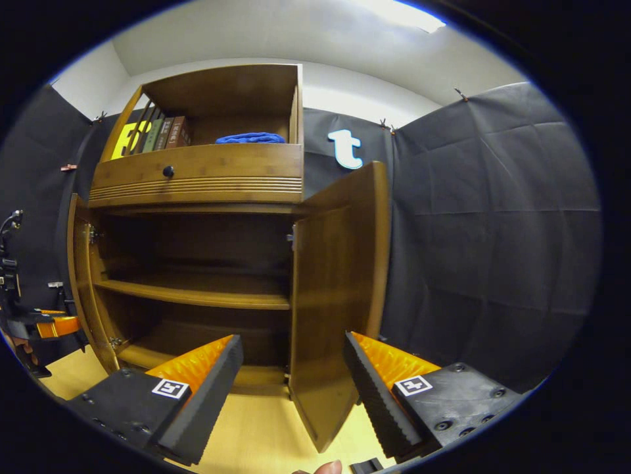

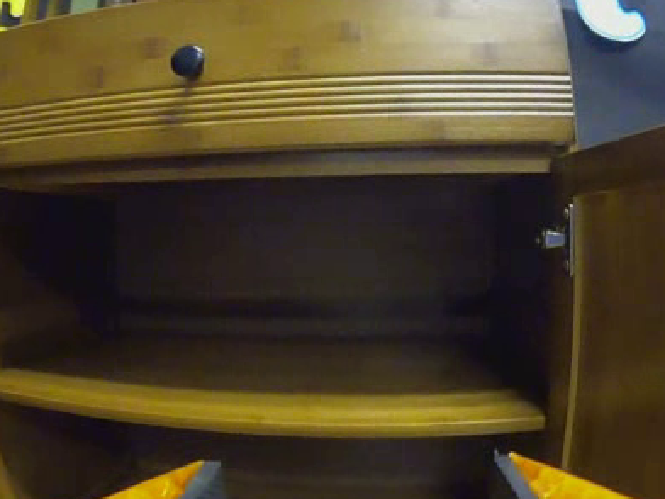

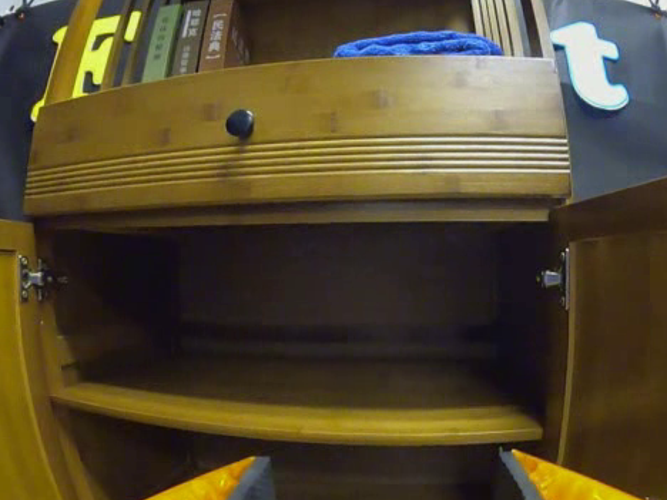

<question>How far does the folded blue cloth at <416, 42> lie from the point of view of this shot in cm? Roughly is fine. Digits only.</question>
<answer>46</answer>
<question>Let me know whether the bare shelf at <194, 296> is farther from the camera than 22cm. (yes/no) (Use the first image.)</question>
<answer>Yes</answer>
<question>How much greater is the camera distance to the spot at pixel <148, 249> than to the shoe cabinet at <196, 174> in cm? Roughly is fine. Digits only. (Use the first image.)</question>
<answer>23</answer>
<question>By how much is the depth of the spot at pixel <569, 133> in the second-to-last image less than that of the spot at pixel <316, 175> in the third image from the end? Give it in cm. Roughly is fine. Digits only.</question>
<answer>67</answer>
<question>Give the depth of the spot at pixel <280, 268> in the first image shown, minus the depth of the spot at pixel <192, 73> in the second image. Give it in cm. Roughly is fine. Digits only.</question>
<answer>39</answer>
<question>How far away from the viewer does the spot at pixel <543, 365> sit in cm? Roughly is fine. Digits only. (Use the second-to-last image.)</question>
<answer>41</answer>
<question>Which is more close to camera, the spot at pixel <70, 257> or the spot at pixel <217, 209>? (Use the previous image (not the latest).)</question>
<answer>spot at pixel <70, 257></answer>
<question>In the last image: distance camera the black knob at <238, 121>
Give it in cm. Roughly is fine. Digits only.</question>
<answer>37</answer>
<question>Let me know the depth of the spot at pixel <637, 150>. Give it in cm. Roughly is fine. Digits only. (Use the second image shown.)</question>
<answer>26</answer>
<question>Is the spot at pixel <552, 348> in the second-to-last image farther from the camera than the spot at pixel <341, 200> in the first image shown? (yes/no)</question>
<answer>Yes</answer>
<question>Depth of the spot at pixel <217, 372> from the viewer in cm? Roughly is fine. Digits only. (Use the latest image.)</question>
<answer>57</answer>
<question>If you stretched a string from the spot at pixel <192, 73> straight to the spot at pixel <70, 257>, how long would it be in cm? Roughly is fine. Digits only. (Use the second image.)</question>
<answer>37</answer>
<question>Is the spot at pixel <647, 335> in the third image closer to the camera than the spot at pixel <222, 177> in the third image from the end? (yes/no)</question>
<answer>Yes</answer>
